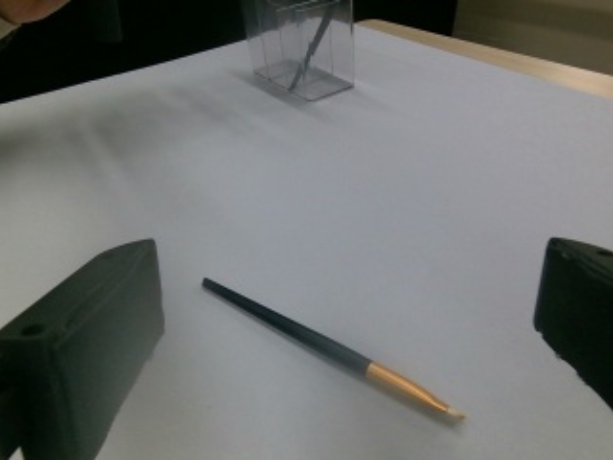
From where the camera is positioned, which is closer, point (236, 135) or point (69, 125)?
point (236, 135)

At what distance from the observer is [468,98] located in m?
0.383

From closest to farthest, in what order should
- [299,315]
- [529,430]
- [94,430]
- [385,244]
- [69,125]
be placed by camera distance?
[94,430]
[529,430]
[299,315]
[385,244]
[69,125]

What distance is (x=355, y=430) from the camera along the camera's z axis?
6.62 inches

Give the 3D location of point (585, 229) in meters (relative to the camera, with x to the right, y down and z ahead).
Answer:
(0.164, -0.001, 0.241)

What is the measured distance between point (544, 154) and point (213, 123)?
11.25 inches

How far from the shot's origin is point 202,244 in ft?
0.877

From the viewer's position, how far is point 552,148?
0.307 m

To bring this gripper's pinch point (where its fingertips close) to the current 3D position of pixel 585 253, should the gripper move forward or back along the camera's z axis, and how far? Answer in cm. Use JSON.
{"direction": "back", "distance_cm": 3.0}

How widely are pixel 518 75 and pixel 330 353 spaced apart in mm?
362

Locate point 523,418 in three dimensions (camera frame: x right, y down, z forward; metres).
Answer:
(0.087, 0.075, 0.164)

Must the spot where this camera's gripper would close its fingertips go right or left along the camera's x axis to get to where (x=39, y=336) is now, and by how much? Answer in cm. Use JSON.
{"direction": "left", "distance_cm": 4.6}

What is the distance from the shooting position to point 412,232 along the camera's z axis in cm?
25.5

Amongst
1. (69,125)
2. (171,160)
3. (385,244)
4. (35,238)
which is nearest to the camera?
(385,244)

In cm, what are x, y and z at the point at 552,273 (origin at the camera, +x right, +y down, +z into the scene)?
(5.2, 0.9, 8.8)

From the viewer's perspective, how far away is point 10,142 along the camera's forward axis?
41.4cm

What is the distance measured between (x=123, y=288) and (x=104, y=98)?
480mm

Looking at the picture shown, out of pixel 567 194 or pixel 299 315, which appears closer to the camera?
pixel 299 315

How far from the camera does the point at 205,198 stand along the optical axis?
1.006 feet

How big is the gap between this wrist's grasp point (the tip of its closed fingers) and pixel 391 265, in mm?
131

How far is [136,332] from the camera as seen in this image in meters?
0.077

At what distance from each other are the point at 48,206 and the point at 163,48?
75.5 cm

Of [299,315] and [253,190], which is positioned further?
[253,190]

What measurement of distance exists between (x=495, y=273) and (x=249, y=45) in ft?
1.219

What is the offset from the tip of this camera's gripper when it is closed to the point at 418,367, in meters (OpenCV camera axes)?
(0.040, 0.053, 0.074)

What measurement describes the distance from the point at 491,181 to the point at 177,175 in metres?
0.237

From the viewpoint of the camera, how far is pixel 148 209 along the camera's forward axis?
303mm
